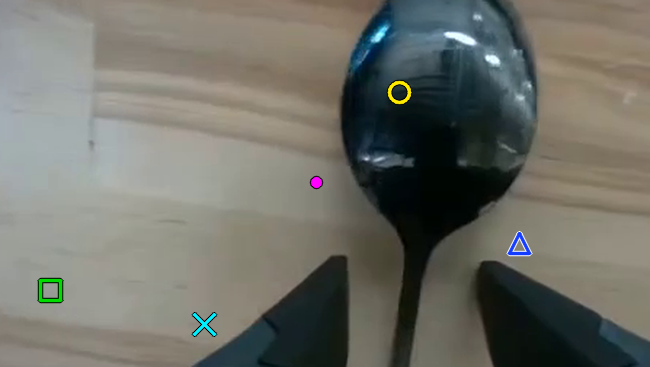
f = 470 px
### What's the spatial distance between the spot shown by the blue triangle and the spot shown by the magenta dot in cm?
about 4.5 centimeters

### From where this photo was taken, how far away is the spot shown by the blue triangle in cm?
about 9.6 centimeters

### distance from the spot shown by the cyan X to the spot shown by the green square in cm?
about 3.7 centimeters

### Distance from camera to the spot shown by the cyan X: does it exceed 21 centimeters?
no

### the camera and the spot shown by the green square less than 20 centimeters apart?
yes

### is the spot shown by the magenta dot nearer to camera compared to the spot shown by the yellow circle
no

